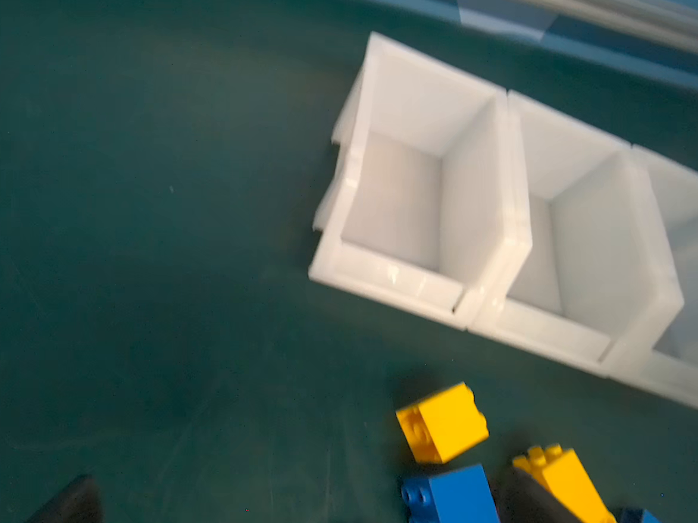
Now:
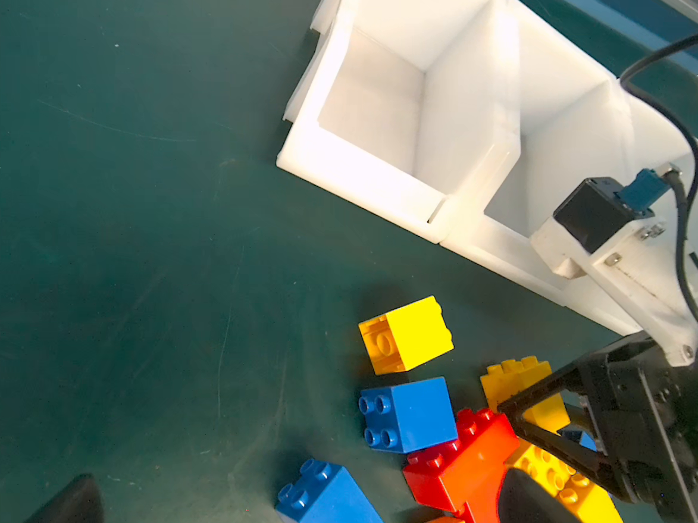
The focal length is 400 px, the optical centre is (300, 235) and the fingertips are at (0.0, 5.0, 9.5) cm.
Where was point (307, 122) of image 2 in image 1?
[333, 238]
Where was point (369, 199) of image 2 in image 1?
[395, 297]
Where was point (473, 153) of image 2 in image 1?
[488, 247]
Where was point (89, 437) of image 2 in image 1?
out of view
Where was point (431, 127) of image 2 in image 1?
[450, 217]
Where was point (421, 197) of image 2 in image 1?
[444, 290]
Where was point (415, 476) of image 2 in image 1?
out of view
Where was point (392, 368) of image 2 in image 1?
[430, 458]
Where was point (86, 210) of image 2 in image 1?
[153, 336]
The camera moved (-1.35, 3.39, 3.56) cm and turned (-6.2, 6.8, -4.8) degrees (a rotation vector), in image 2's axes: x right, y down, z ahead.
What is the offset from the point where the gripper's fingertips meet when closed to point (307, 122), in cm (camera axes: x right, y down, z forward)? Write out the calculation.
In image 1: (333, 238)
Lens distortion: small, but non-square pixels can throw off triangulation
Depth by eye ≈ 22.1 cm
Right of the camera ≈ 0.4 cm
Down from the camera ≈ -5.8 cm
Offset = (right, down, depth) − fingertips = (0.4, -5.8, 22.1) − (0.0, 5.0, 9.5) = (0.4, -10.8, 12.6) cm
Would closing now pinch that exact spot? no
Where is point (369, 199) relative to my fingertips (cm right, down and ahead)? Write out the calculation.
In image 1: (395, 297)
Lens distortion: small, but non-square pixels can throw off triangulation
Depth by eye ≈ 25.7 cm
Right of the camera = (x − centre x) × depth ÷ focal length = (369 − 300) × 25.7 ÷ 400 = 4.4 cm
Down from the camera = (y − centre y) × depth ÷ focal length = (199 − 235) × 25.7 ÷ 400 = -2.3 cm
Offset = (right, down, depth) − fingertips = (4.4, -2.3, 25.7) − (0.0, 5.0, 9.5) = (4.4, -7.3, 16.2) cm
Would closing now pinch that exact spot? no
